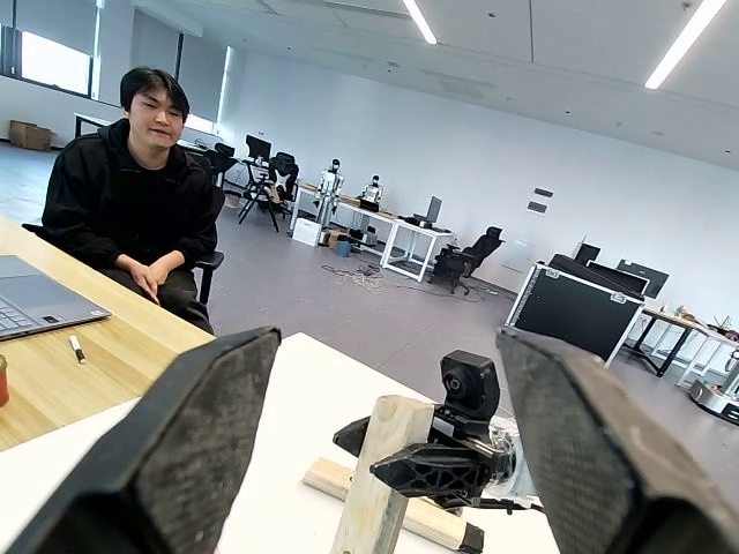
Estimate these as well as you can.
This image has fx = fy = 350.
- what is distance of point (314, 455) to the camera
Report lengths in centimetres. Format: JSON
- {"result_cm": 50.8}
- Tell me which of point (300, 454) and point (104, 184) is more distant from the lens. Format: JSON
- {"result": "point (104, 184)"}
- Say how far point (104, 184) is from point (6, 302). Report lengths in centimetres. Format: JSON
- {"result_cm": 51.2}
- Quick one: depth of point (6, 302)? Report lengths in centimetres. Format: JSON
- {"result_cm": 60.7}
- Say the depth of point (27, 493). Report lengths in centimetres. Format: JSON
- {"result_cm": 34.5}
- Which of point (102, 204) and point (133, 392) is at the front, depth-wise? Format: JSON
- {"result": "point (133, 392)"}
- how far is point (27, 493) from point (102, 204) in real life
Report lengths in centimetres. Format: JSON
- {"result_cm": 90.5}
